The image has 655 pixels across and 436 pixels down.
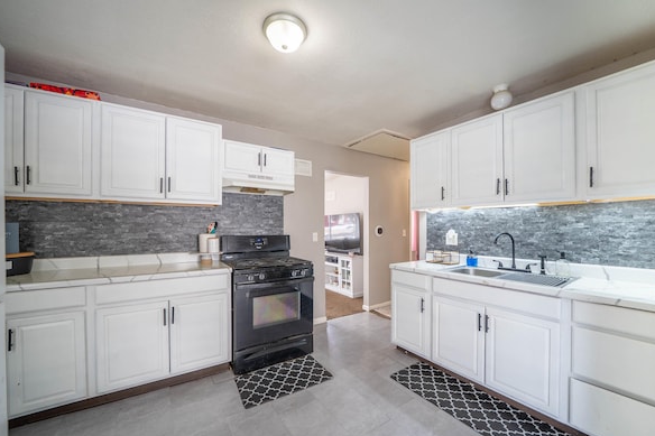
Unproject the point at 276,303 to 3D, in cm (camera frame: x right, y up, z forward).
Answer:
(-49, -82, 251)

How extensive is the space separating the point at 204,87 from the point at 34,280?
1.89m

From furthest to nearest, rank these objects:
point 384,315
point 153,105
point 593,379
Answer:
point 384,315 > point 153,105 > point 593,379

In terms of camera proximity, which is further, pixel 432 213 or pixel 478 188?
pixel 432 213

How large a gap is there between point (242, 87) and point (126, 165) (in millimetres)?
1189

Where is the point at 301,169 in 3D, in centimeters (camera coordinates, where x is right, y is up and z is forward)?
(-36, 64, 351)

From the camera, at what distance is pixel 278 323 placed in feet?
8.23

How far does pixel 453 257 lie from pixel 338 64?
2.16m

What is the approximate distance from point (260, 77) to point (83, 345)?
2.38 meters

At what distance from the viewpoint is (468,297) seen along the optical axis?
211 cm

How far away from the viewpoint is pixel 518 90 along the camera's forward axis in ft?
7.85

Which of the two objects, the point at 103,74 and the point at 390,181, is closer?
the point at 103,74

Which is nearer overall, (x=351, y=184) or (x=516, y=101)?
(x=516, y=101)

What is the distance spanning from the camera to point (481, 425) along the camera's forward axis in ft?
5.59

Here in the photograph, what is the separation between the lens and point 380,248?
4346 mm

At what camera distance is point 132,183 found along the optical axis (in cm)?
223

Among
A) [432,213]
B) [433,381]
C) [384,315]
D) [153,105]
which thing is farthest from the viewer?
[384,315]

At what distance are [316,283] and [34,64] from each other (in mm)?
3314

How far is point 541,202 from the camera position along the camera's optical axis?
6.73 feet

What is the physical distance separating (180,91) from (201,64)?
547 millimetres

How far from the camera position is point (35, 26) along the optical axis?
1.60 metres

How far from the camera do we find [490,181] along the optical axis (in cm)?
232

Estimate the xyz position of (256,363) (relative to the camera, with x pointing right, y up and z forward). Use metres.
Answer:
(-0.66, -1.34, 2.38)
